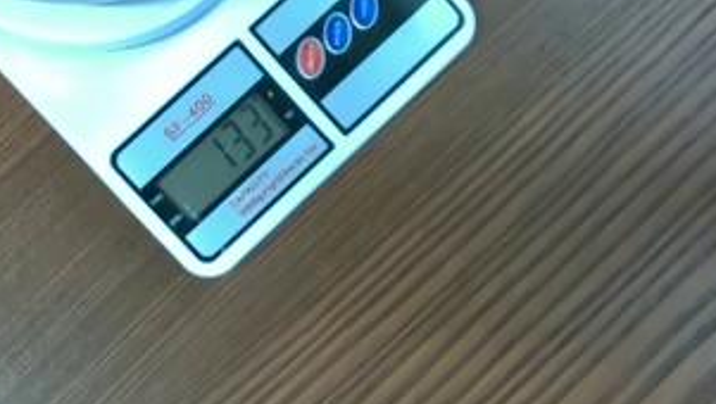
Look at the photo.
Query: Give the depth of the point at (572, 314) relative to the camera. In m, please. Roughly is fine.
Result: 0.33m
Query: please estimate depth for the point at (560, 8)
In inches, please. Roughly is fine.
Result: 13in
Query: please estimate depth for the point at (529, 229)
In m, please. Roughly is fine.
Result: 0.33m
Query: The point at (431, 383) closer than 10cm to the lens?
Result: no
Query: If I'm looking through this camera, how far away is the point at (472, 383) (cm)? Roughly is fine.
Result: 32cm
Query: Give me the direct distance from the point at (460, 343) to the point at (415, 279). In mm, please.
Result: 31mm
